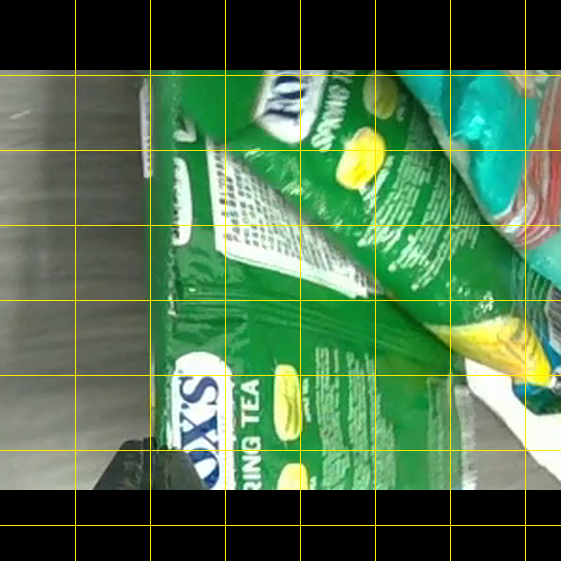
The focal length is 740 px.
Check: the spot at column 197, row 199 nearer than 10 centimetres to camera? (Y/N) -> N
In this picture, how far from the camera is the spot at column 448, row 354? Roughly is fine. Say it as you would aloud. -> Twenty-four centimetres
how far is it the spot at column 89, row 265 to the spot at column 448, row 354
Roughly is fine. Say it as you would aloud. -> Eleven centimetres
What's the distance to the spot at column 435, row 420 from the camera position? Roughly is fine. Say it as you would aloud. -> Twenty-three centimetres
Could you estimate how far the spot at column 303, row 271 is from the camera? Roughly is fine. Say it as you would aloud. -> Nineteen centimetres
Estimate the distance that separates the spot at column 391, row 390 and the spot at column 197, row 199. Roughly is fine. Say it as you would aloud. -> Eight centimetres
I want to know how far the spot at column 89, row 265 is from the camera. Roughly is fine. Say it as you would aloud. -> Twenty-two centimetres
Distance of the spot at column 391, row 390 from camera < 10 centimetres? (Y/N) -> N
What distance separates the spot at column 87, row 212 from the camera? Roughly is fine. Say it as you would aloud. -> Twenty-two centimetres
